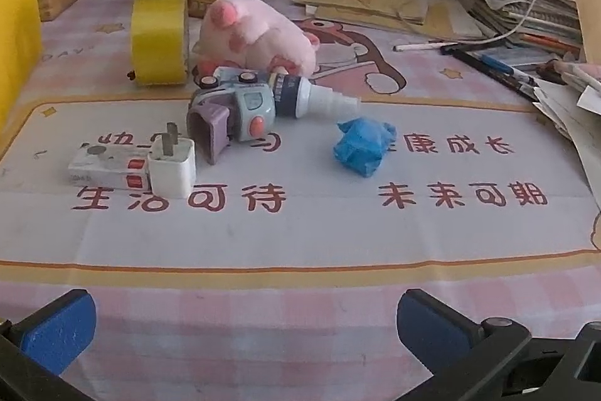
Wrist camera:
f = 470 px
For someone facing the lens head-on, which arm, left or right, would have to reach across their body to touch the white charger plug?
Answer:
left
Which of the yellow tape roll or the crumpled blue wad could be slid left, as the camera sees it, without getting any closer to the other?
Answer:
the yellow tape roll
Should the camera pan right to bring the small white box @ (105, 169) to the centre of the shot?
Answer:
no
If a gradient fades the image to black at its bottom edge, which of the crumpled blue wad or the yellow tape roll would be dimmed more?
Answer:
the crumpled blue wad
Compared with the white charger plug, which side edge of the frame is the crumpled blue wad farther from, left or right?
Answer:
left
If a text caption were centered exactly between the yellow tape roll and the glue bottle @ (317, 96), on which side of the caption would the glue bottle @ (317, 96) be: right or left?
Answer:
right
